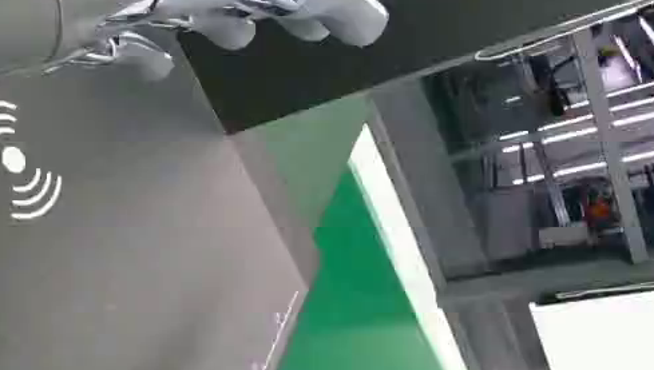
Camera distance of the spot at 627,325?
248.0 cm
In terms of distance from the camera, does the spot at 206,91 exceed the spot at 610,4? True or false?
true
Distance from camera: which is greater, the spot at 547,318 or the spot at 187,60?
the spot at 547,318
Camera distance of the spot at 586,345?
254.7 cm
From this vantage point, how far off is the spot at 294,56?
33.1 cm
